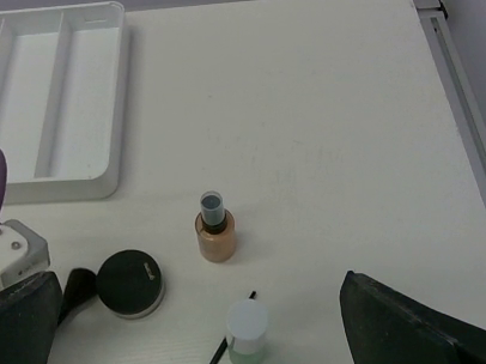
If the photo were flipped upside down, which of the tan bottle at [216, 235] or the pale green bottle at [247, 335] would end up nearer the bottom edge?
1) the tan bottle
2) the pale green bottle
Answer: 1
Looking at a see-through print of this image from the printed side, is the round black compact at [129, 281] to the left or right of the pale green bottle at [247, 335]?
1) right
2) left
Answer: 2
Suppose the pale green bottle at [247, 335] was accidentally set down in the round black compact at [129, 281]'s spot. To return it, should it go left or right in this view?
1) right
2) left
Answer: 1
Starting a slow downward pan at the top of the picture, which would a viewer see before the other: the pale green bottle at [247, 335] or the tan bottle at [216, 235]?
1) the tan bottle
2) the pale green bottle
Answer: 1
